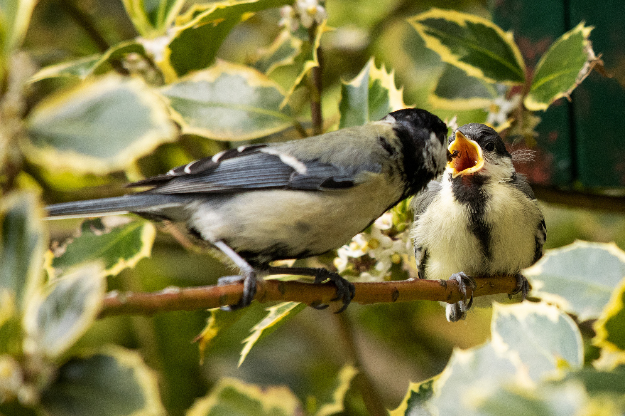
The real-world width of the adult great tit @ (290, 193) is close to 5.8 cm.
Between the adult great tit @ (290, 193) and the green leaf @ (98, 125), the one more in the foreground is the green leaf.
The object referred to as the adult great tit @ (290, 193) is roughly 13.9 cm long.
